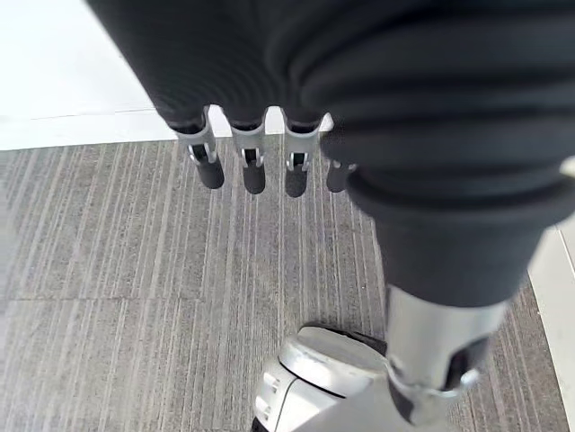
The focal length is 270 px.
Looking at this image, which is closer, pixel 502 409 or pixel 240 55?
pixel 240 55

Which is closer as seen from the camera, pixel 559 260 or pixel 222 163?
pixel 559 260

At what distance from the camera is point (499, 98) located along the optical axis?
0.154 ft

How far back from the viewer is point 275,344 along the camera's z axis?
0.51 metres

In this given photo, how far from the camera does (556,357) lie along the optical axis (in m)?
0.45

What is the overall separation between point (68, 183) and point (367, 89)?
0.84 m

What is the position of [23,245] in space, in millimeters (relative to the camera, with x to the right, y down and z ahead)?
(-619, 46, 612)

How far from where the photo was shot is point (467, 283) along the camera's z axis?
0.07 metres

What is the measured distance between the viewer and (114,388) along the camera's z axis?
500mm

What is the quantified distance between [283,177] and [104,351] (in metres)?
0.50

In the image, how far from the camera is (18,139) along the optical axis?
68.9cm

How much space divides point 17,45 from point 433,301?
734 millimetres

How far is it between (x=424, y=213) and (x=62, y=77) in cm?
73.6

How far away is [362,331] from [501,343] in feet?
0.84

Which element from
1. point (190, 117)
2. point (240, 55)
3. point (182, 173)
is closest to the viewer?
point (240, 55)

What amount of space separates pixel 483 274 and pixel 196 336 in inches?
21.86

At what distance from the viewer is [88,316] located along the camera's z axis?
1.802ft

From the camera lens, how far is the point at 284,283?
1.804 feet

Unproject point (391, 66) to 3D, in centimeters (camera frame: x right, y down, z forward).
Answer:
(1.7, -2.9, 4.9)

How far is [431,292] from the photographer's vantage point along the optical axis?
0.250 ft

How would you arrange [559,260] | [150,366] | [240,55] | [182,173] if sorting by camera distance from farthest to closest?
[182,173], [150,366], [559,260], [240,55]

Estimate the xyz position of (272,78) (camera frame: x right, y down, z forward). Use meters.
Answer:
(-0.006, -0.039, 0.073)
